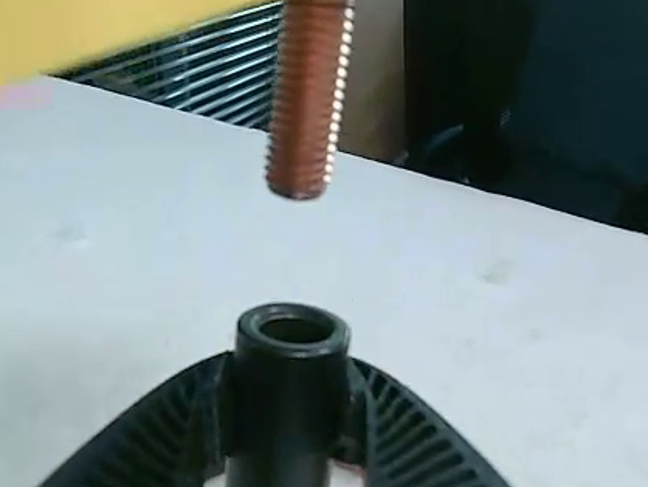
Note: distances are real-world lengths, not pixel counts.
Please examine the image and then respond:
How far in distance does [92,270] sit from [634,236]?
12.29 inches

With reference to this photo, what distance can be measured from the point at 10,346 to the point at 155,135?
0.798ft

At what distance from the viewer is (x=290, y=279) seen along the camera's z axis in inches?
14.82

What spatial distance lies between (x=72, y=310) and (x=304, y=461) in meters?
0.26

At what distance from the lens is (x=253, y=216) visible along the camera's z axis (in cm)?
43.2

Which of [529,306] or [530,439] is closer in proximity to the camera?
[530,439]

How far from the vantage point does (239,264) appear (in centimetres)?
38.7

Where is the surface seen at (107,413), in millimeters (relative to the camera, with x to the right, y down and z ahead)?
(-90, 71, 291)

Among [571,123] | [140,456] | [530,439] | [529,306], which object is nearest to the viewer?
[140,456]

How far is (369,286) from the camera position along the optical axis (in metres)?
0.37

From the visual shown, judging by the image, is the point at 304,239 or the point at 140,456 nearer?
the point at 140,456

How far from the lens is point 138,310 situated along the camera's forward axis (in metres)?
0.35

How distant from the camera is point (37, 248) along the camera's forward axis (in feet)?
1.30

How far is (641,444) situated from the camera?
28.8 centimetres

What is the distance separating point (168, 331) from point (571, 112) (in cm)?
27.5

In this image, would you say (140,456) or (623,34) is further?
(623,34)

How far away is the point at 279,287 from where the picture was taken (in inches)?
14.53

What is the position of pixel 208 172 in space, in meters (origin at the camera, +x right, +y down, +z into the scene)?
(-0.079, -0.048, 0.479)

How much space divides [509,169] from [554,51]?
0.09 metres

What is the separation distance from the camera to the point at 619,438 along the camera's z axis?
29.0cm

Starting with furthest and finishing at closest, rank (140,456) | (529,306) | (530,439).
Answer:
1. (529,306)
2. (530,439)
3. (140,456)

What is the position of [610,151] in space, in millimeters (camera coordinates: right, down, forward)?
(169, -55, 426)

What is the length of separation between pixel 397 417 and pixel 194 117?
48.0cm
